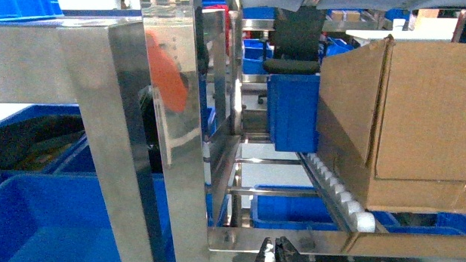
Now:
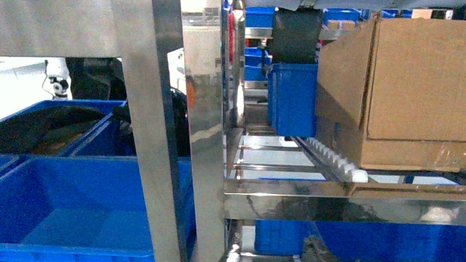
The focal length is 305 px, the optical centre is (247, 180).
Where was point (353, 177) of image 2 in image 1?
[358, 222]
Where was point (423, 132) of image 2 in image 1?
[439, 171]
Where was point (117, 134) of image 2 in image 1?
hidden
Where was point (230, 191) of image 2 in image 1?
[216, 246]
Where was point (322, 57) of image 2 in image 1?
[325, 69]
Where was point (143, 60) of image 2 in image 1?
[104, 108]
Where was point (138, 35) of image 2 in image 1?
[97, 79]
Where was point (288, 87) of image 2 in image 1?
[288, 99]
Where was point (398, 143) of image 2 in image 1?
[410, 182]
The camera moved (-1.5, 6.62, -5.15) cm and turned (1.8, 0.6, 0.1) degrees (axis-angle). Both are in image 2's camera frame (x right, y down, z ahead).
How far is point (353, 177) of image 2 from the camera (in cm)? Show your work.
Match in image 1: (358, 222)
Lens distortion: small
Without the rotation = (358, 222) rotated by (-1.8, -0.6, -0.1) degrees = (355, 231)
Shift in y = 231 - 177 = 54 px
Pixels from centre = 231 - 180 = 51 px
Depth = (focal length × move down - pixels from centre × move ahead) / shift = (305 × 6.62 - 51 × (-5.15)) / 54 = (2019.1 - (-262.65)) / 54 = 2281.75 / 54 = 42.3 cm
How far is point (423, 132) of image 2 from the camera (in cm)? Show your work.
Match in image 1: (439, 171)
Lens distortion: small
Without the rotation = (439, 171) rotated by (-1.8, -0.6, -0.1) degrees = (434, 180)
Shift in y = 180 - 132 = 48 px
Pixels from centre = 180 - 180 = 0 px
Depth = (focal length × move down - pixels from centre × move ahead) / shift = (305 × 6.62 - 0 × (-5.15)) / 48 = (2019.1 - 0) / 48 = 2019.1 / 48 = 42.1 cm
